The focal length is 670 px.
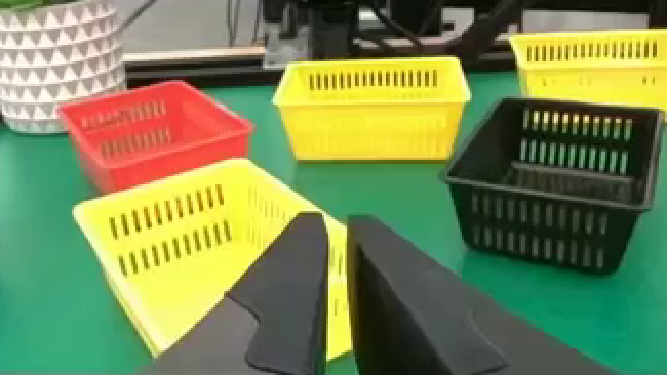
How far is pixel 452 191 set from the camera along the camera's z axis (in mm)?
408

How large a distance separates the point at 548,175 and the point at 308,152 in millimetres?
188

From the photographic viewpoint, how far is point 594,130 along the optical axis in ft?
1.647

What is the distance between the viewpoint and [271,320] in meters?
0.070

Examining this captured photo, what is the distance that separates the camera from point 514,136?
0.527 m

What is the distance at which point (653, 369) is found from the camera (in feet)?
1.106

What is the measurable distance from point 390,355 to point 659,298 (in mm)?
353

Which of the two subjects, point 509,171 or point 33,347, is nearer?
point 33,347

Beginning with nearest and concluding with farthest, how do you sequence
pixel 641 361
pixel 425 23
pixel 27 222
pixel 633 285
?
pixel 641 361
pixel 633 285
pixel 27 222
pixel 425 23

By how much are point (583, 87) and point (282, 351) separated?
1.887ft

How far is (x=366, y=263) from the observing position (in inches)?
3.47

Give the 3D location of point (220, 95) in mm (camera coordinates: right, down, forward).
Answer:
(-126, -103, 725)

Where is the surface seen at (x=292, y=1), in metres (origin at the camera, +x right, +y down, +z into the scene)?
(-0.047, -0.211, 0.736)

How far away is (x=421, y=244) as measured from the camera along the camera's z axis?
44.2cm

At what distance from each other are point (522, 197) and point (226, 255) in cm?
18.5

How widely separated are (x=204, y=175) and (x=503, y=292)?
0.193 m

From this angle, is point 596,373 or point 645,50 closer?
point 596,373

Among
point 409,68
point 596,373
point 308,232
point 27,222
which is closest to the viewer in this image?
point 596,373

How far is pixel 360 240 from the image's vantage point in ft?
0.306

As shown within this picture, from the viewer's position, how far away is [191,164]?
1.535 ft

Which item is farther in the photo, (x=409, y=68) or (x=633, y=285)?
(x=409, y=68)

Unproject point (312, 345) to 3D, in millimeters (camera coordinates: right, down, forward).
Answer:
(-2, 16, 68)

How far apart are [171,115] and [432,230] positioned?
0.882 ft
